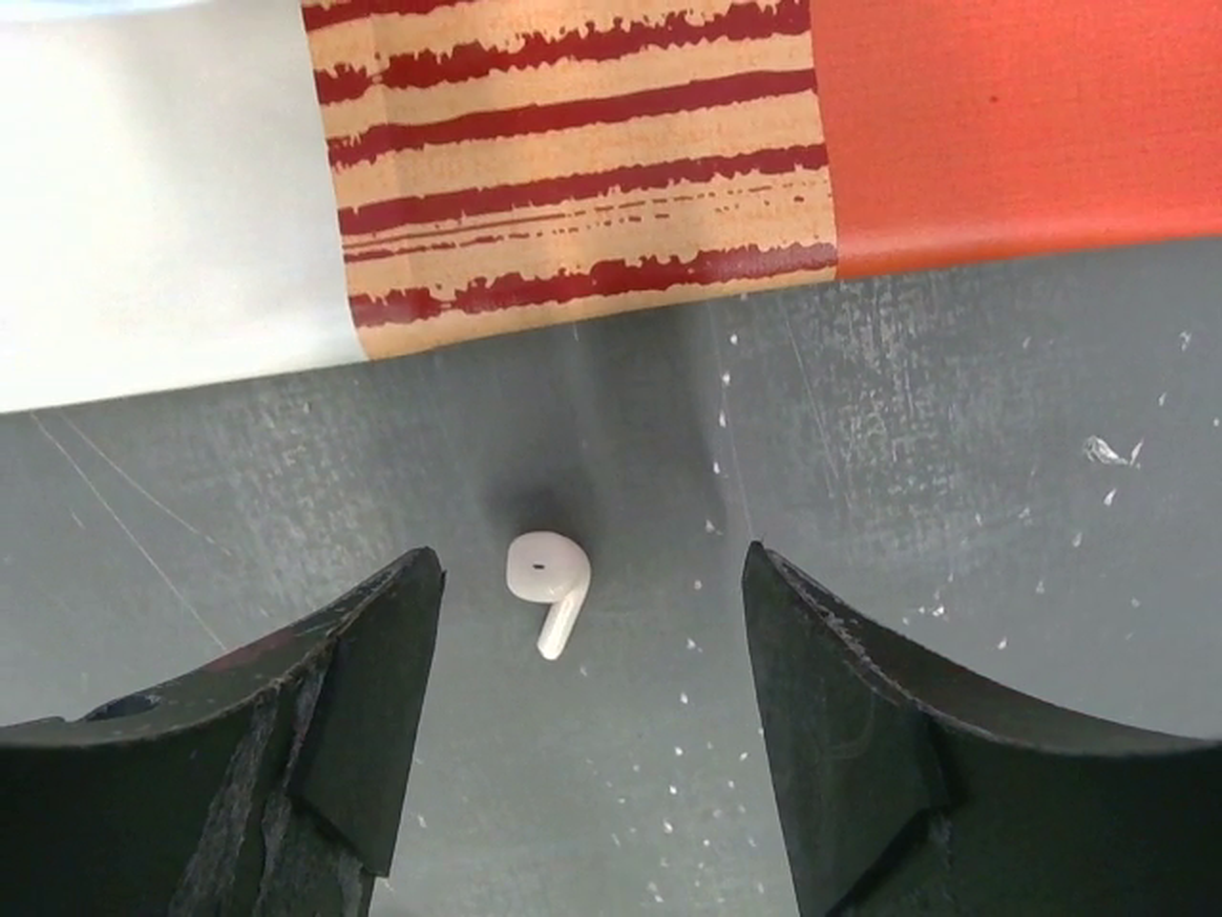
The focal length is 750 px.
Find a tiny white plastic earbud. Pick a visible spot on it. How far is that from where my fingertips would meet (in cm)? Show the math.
Where the fingertips would meet: at (591, 566), depth ≈ 14.9 cm
Tiny white plastic earbud: at (548, 564), depth ≈ 16.0 cm
Forward = object depth − fingertip depth = 16.0 − 14.9 = 1.1 cm
Right of the fingertips ≈ -0.9 cm
Down from the fingertips ≈ 0.1 cm
Total distance = √(forward² + right² + down²) = √(1.1² + (-0.9)² + 0.1²) = 1.4 cm
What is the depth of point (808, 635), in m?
0.10
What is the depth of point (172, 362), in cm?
15.3
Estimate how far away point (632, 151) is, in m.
0.14
